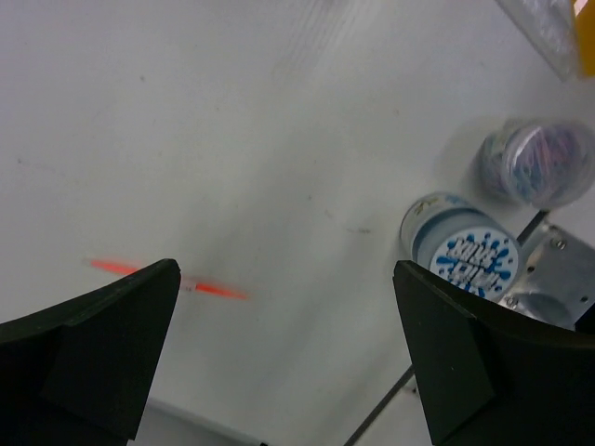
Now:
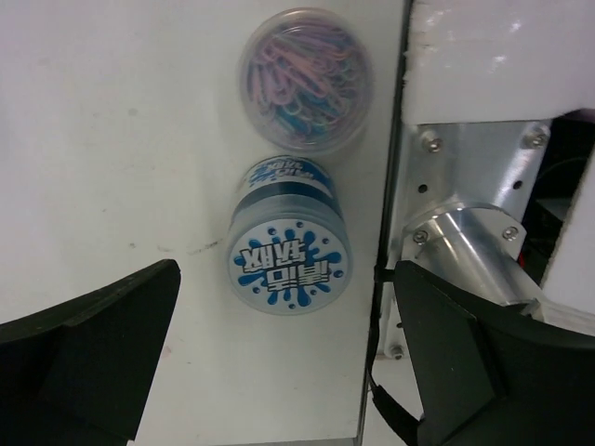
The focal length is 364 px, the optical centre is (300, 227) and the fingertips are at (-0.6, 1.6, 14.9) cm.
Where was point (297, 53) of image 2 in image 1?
[549, 144]
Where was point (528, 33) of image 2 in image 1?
out of view
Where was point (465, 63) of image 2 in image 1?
out of view
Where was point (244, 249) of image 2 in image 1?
[461, 238]
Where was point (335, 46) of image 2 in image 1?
[566, 153]
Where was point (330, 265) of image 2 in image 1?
[499, 279]
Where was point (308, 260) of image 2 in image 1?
[489, 268]
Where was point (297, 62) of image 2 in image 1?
[545, 149]
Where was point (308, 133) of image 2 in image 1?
[520, 190]
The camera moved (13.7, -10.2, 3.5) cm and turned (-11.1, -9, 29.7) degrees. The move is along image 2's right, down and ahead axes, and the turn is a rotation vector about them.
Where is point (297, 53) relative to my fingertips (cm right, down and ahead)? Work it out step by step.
In image 1: (549, 144)
Lens distortion: small
With the camera's turn undone = (549, 144) rotated by (11.1, 9, -29.7) degrees = (559, -110)
Parallax in x = 559 − 297 = 262 px
Pixels from centre = 559 − 300 = 259 px
Depth = (focal length × move right − pixels from centre × move ahead) / parallax = (364 × 13.7 − 259 × 3.5) / 262 = (4986.8 − 906.5) / 262 = 4080.3 / 262 = 15.6 cm
Right of the camera = (x − centre x) × depth / focal length = (297 − 300) × 15.6 / 364 = -0.1 cm
Down from the camera = (y − centre y) × depth / focal length = (53 − 227) × 15.6 / 364 = -7.5 cm
From the fingertips = (right, down, depth) − fingertips = (-0.1, -7.5, 15.6) − (-0.6, 1.6, 14.9) = (0.5, -9.1, 0.7) cm
Between the fingers? no
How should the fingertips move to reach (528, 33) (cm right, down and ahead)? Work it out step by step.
In image 1: out of view, so can't triangulate
Estimated depth ≈ 18.1 cm
Right of the camera ≈ 11.5 cm
Down from the camera ≈ -9.8 cm
From the fingertips = (right, down, depth) − fingertips = (11.5, -9.8, 18.1) − (-0.6, 1.6, 14.9) = (12.1, -11.4, 3.2) cm
Between the fingers? no
